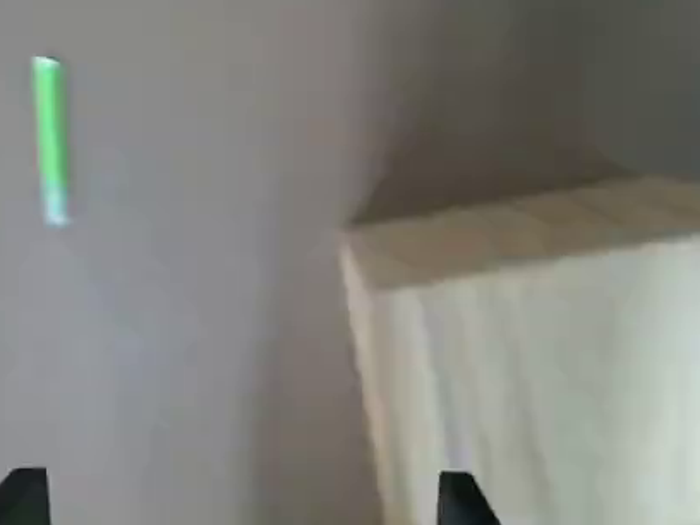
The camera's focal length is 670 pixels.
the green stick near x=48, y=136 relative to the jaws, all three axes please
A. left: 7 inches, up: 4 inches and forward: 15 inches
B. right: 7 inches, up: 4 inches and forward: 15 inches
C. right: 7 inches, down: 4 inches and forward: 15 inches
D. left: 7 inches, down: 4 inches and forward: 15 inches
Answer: A
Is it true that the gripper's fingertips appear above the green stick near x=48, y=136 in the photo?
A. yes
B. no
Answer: B
